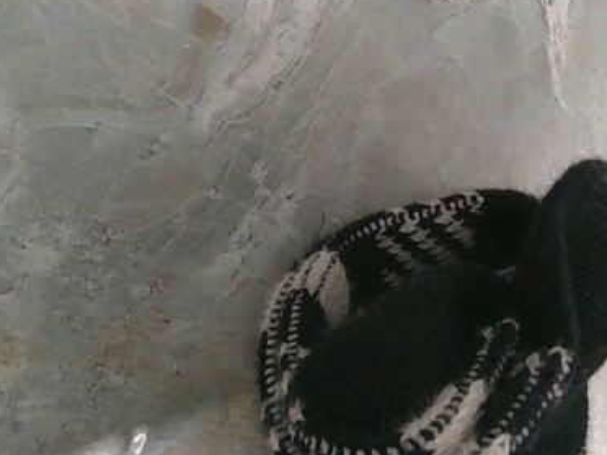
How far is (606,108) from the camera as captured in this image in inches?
5.78

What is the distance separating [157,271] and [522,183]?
3.23 inches

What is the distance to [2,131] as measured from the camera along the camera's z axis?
0.08 metres

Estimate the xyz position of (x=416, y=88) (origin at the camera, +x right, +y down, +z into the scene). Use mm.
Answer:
(20, -24, 111)

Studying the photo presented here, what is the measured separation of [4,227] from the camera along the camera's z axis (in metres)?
0.08

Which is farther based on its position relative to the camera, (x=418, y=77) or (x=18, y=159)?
(x=418, y=77)

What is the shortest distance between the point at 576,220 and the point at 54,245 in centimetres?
6.7

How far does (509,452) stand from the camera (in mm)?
69

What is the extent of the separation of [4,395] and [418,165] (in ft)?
0.24

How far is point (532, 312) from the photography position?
3.11 inches

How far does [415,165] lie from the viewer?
11.6 cm

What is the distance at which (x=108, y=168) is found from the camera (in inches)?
3.36

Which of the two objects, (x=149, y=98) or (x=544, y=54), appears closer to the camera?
(x=149, y=98)

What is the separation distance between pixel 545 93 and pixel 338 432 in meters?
0.09

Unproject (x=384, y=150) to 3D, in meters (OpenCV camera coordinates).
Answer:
(0.014, -0.013, 0.111)

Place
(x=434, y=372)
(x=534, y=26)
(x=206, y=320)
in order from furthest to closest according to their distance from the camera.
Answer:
(x=534, y=26)
(x=206, y=320)
(x=434, y=372)

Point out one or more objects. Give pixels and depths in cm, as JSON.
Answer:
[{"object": "black-and-white striped sock", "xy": [425, 382], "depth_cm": 7.5}]

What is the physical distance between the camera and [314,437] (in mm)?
76
